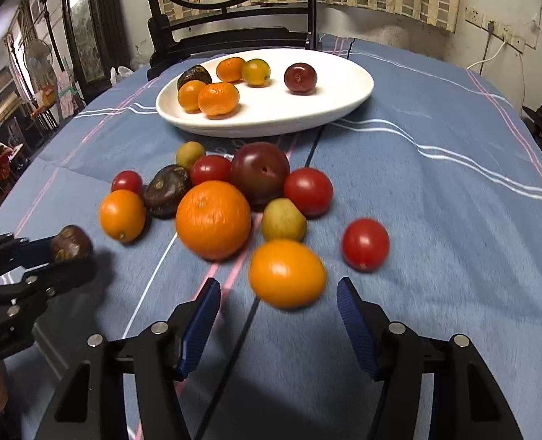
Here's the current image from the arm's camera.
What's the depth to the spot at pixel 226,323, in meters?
0.119 meters
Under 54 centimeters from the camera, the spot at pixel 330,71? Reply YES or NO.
YES
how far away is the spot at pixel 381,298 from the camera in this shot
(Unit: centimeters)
11.7 centimeters
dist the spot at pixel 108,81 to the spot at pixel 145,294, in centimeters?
170.3 centimeters
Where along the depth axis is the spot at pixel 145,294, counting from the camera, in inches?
5.1 inches
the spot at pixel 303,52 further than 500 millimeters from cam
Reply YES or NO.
NO
